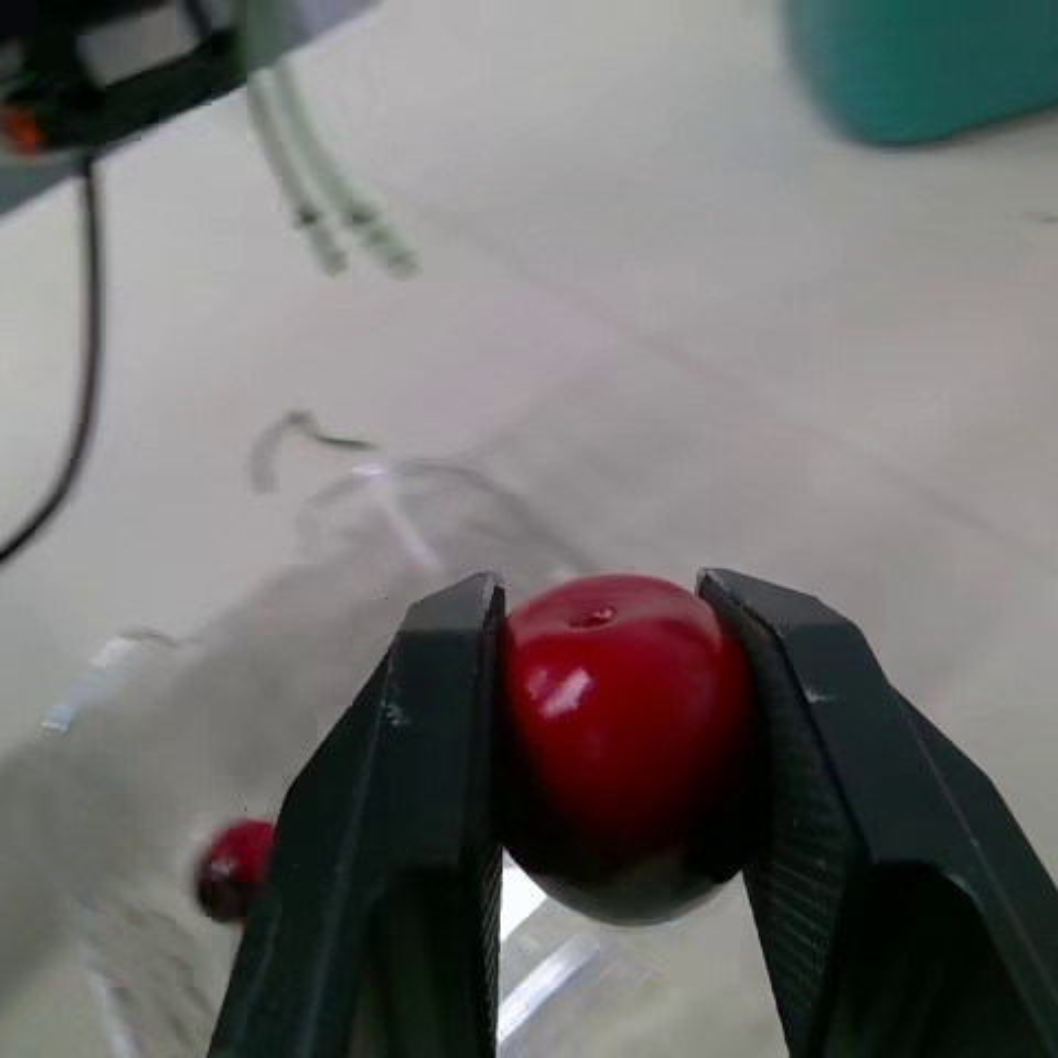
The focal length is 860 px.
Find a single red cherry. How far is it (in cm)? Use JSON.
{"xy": [622, 730], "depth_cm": 7.1}
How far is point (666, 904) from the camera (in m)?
0.08
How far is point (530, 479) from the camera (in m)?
0.34
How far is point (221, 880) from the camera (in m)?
0.24
